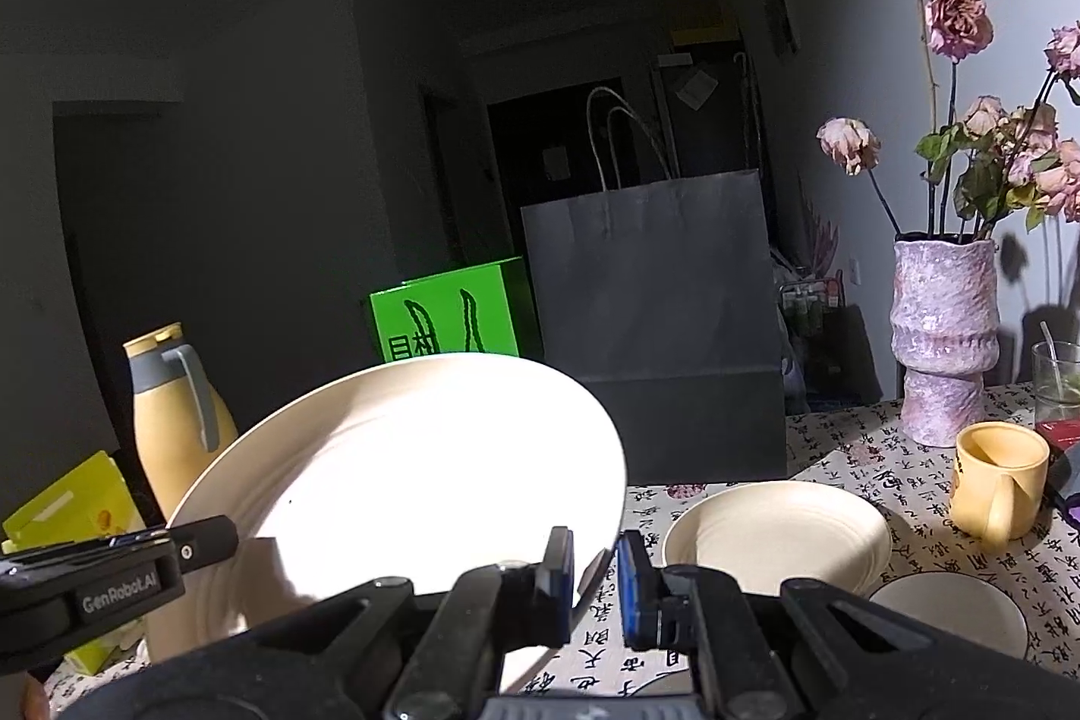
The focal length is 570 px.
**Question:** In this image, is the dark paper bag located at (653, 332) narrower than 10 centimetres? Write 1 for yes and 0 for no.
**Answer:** 0

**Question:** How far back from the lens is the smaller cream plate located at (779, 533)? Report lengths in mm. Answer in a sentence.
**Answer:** Seen from the camera, the smaller cream plate located at (779, 533) lies at a depth of 508 millimetres.

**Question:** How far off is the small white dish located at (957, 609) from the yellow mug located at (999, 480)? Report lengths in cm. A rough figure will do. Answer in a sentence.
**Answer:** The Euclidean distance from the yellow mug located at (999, 480) to the small white dish located at (957, 609) measures 14 centimetres.

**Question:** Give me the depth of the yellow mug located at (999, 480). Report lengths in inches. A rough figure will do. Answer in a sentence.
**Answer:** The yellow mug located at (999, 480) lies at roughly 15 inches from the camera.

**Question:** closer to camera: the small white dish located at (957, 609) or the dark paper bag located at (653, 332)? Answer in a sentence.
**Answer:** From the camera's viewpoint, the closer of the small white dish located at (957, 609) and the dark paper bag located at (653, 332) is the small white dish.

